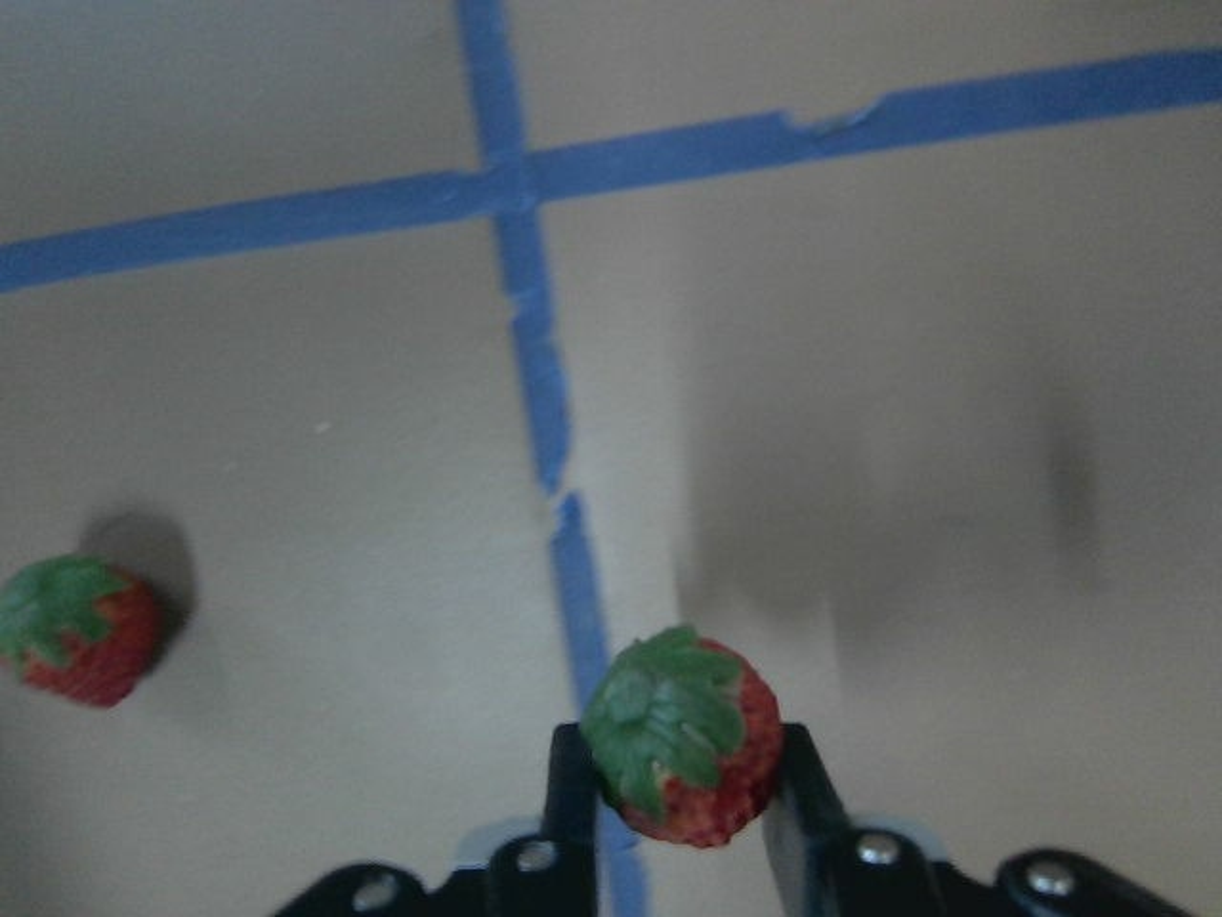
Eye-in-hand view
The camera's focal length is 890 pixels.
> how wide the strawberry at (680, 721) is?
Probably around 3.0 centimeters.
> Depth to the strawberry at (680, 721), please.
That's 12.8 centimeters.
